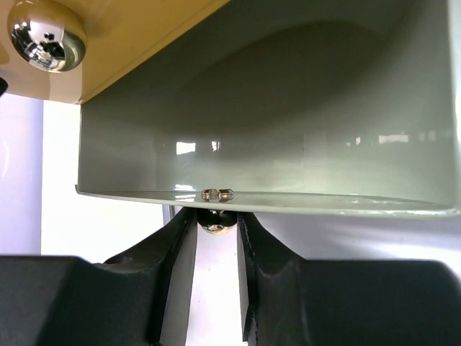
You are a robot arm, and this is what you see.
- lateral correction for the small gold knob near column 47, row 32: Left
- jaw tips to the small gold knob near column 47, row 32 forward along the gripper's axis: 1 centimetre
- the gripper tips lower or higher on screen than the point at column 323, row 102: Lower
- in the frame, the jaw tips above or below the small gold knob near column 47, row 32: Below
